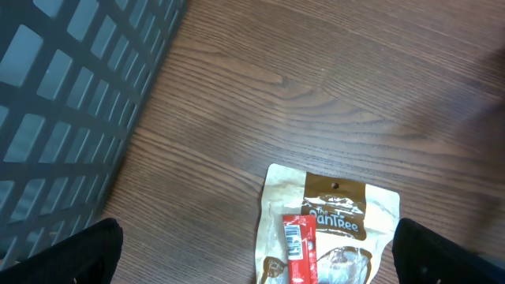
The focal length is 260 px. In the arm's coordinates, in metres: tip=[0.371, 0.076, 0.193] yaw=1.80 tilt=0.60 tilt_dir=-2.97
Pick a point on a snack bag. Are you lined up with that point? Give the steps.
Snack bag: pixel (353, 207)
Going straight down, the gripper lands at: (245, 198)
Gap right in the image: about 0.116 m
Gap up in the image: about -0.009 m
Image right, in the arm's axes = (cos(yaw), sin(yaw)) = (cos(1.80), sin(1.80)) = (-0.227, 0.974)
Image up, in the arm's axes = (-sin(yaw), cos(yaw)) = (-0.974, -0.227)
Move = gap right * image right + gap up * image up = 0.116 * (-0.227, 0.974) + (-0.009) * (-0.974, -0.227) = (-0.018, 0.115) m
Goal = tip + move = (0.371, 0.076) + (-0.018, 0.115) = (0.353, 0.191) m
Length of the move = sqrt((-0.018)^2 + 0.115^2) = 0.116 m
Lined up (within 0.02 m)? 0.116 >= 0.02, so no
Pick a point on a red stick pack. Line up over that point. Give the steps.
Red stick pack: pixel (298, 223)
Going straight down, the gripper lands at: (245, 198)
Gap right in the image: about 0.053 m
Gap up in the image: about -0.023 m
Image right, in the arm's axes = (cos(yaw), sin(yaw)) = (cos(1.80), sin(1.80)) = (-0.227, 0.974)
Image up, in the arm's axes = (-sin(yaw), cos(yaw)) = (-0.974, -0.227)
Move = gap right * image right + gap up * image up = 0.053 * (-0.227, 0.974) + (-0.023) * (-0.974, -0.227) = (0.010, 0.057) m
Goal = tip + move = (0.371, 0.076) + (0.010, 0.057) = (0.381, 0.133) m
Length of the move = sqrt(0.010^2 + 0.057^2) = 0.058 m
Already lined up (within 0.02 m)? 0.058 >= 0.02, so no
